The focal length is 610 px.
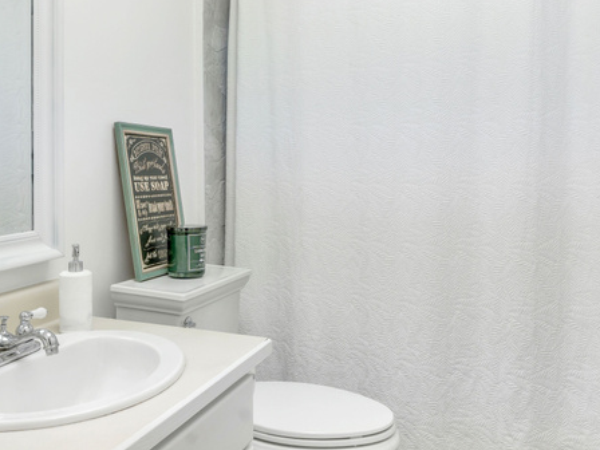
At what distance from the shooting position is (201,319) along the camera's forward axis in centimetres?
170

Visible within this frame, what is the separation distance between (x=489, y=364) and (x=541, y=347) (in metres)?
0.16

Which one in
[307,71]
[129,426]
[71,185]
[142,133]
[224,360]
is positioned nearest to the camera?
[129,426]

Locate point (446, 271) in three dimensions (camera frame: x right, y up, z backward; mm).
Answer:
(460, -140, -2060)

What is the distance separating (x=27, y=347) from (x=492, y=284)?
55.9 inches

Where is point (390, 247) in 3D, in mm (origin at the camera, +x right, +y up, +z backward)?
(290, -65, -2103)

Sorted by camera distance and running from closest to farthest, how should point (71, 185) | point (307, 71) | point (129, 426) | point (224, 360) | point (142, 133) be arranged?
point (129, 426) < point (224, 360) < point (71, 185) < point (142, 133) < point (307, 71)

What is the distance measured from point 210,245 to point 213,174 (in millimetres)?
259

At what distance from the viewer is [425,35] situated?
6.57 feet

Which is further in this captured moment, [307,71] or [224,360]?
[307,71]

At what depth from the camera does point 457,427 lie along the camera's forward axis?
2.10m

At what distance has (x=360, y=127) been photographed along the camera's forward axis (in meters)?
2.10

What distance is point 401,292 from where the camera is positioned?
210 centimetres

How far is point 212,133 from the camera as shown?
2.21 meters

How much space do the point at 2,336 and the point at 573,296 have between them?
1.60m

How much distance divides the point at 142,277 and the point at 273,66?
935 millimetres

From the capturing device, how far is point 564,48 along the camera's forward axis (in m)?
1.91

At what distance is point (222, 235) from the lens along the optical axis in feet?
7.57

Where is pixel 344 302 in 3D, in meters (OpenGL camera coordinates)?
(0.14, -0.26, -2.17)

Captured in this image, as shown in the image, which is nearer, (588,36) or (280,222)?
(588,36)

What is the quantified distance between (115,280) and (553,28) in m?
1.51

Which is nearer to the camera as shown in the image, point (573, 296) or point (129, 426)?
point (129, 426)

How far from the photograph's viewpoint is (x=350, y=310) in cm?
217
